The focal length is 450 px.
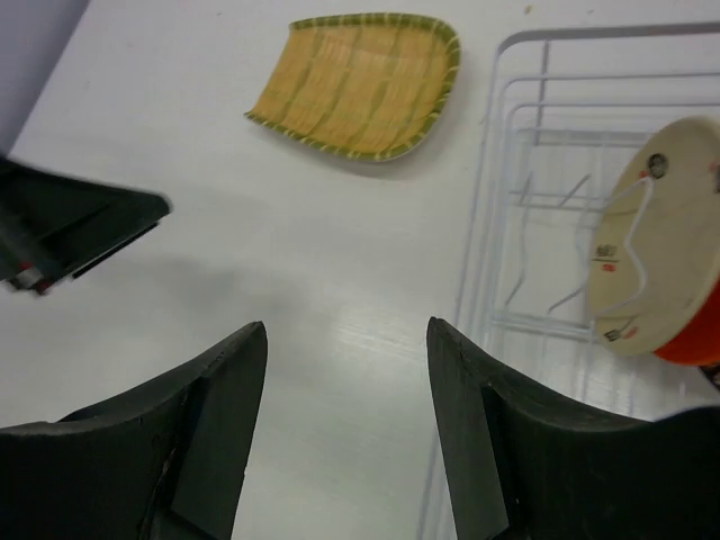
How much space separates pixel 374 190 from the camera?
1.425ft

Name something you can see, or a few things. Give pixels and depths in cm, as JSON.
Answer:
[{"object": "orange plate", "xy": [692, 332], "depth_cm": 24.5}]

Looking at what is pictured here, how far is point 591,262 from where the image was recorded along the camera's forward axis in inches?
13.84

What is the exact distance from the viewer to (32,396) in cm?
48.5

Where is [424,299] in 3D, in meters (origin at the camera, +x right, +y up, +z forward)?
(0.054, -0.023, 0.388)

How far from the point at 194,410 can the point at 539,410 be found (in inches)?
2.52

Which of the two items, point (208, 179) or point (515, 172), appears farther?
point (208, 179)

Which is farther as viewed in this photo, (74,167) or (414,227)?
(74,167)

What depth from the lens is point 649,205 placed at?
0.921 feet

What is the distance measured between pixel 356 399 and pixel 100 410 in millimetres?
315

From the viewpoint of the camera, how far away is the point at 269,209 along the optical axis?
18.28 inches

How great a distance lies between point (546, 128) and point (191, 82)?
0.43 metres

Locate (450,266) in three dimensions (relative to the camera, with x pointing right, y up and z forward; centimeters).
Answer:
(7.7, 0.6, 39.0)

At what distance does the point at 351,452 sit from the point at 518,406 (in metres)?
0.32

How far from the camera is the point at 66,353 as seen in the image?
488 mm

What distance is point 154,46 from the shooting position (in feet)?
1.98

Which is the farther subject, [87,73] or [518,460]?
[87,73]

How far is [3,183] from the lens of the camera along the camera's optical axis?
237mm
